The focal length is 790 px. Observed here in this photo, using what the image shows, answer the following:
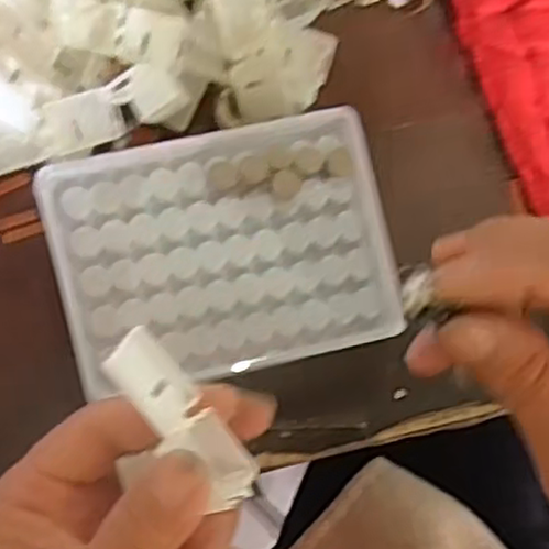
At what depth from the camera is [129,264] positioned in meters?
0.31

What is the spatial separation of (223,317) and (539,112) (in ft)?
0.56

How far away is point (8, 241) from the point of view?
0.33 meters

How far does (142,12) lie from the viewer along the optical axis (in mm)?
314

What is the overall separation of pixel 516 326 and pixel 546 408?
0.02m

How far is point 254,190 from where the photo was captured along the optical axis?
0.32 meters

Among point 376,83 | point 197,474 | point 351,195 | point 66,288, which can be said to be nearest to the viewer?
point 197,474

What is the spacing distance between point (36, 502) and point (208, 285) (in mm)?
118

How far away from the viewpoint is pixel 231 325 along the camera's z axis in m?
0.31

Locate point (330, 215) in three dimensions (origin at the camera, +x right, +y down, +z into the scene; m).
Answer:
(0.022, -0.022, 0.331)

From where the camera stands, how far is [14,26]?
11.83 inches

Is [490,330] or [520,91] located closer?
[490,330]

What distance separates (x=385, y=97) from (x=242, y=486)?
0.21m

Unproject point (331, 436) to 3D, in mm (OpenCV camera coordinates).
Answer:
(24, 69, 332)

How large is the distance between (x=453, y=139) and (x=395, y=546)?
19.9cm

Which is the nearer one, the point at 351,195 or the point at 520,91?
the point at 351,195

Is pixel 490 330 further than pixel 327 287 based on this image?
No

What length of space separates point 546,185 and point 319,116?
108 millimetres

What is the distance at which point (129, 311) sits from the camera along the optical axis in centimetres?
30.4

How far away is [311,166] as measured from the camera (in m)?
0.32

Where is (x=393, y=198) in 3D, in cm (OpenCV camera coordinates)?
(5.0, -3.1, 36.0)

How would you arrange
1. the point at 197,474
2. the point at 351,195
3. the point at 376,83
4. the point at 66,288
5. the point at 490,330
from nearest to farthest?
the point at 197,474 < the point at 490,330 < the point at 66,288 < the point at 351,195 < the point at 376,83

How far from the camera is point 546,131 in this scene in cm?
37.1
